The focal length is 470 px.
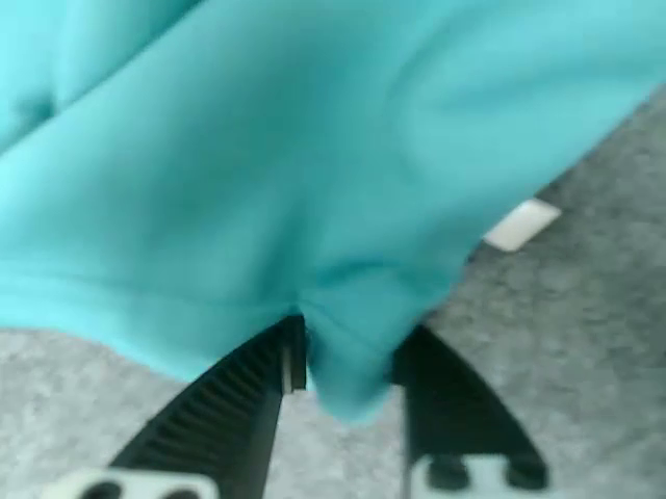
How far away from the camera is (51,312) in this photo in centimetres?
14.2

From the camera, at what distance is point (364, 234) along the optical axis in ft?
0.406

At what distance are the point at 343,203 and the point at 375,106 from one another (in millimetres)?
26

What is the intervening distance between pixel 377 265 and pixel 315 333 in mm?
25

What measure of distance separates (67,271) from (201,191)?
47mm

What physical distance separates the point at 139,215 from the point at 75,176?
0.020 m

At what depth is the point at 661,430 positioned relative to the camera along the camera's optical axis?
0.399 ft

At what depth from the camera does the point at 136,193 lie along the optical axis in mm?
131

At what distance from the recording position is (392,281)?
12.3 cm

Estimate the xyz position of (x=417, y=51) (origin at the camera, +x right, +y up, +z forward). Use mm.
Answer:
(21, 49, 117)

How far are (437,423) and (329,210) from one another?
0.062m

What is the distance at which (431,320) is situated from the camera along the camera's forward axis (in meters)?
0.122

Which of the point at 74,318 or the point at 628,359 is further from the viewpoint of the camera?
the point at 74,318

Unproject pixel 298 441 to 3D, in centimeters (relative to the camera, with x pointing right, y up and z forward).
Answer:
(-1.0, -5.8, 14.2)

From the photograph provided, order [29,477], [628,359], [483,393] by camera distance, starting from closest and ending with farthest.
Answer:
[483,393]
[628,359]
[29,477]

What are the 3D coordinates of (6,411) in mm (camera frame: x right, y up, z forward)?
(-112, -55, 161)

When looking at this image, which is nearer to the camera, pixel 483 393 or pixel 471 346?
pixel 483 393

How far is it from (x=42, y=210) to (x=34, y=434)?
0.273ft

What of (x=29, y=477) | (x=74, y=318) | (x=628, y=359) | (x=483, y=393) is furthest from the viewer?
(x=29, y=477)

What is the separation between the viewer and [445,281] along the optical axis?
4.76 inches

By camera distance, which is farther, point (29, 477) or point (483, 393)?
point (29, 477)

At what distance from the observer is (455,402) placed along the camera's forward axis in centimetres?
9.4

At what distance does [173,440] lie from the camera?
0.281ft
